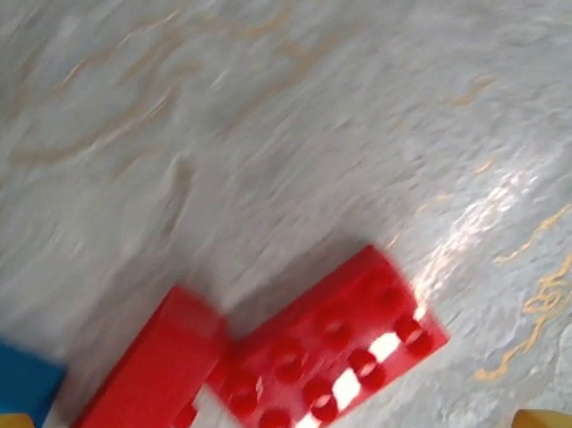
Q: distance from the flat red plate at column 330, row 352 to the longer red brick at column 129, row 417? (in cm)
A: Around 5.7cm.
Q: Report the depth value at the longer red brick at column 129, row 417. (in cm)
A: Estimated at 13.2cm.
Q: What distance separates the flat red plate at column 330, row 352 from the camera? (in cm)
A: 14.6cm or so.
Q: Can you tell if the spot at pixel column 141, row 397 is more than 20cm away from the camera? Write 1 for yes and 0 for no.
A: 0
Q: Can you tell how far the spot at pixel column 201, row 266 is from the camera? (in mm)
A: The spot at pixel column 201, row 266 sits about 159mm away.
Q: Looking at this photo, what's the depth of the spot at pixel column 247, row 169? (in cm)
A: Around 15.6cm.
